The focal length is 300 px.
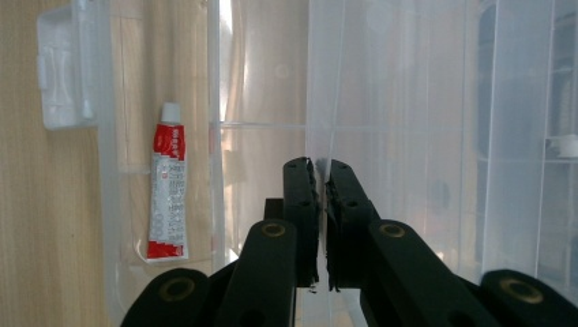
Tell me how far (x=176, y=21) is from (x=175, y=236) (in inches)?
7.39

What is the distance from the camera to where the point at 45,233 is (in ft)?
0.724

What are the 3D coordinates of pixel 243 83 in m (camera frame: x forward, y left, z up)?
(0.265, 0.040, 0.071)

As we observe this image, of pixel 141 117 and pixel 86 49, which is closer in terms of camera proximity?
pixel 86 49

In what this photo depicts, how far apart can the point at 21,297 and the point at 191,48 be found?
23.3 centimetres

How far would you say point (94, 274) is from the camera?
236 millimetres

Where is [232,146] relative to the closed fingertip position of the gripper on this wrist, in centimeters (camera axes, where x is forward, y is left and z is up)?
(15.5, 5.9, 2.2)

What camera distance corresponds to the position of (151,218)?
0.244 meters

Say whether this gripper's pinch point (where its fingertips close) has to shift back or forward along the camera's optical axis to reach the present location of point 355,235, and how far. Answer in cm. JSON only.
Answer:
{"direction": "back", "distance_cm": 3.7}

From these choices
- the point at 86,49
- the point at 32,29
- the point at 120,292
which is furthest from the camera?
the point at 120,292

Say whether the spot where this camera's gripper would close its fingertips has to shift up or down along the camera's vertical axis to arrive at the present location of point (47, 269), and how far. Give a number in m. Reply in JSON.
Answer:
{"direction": "down", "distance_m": 0.074}

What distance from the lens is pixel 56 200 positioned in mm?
223

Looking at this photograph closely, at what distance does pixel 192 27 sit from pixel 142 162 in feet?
0.415

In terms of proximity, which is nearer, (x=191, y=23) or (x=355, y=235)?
(x=355, y=235)

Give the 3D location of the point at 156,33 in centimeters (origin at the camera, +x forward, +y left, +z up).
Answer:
(24.9, 11.2, 11.0)

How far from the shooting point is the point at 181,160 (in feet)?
0.825

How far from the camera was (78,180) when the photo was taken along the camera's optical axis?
0.229 metres

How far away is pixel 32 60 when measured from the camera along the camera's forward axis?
0.214 meters

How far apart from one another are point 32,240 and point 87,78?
0.149 m

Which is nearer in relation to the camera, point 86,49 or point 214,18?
point 86,49

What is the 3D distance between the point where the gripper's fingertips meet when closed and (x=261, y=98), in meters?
0.172

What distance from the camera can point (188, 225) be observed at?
26.8 centimetres

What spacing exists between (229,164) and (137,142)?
0.256 ft

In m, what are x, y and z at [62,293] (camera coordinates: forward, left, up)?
(0.227, 0.175, -0.101)

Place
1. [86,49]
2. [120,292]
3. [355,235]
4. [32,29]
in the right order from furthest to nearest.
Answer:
[120,292] → [32,29] → [86,49] → [355,235]

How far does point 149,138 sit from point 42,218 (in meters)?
0.096

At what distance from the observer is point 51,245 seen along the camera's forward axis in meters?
0.223
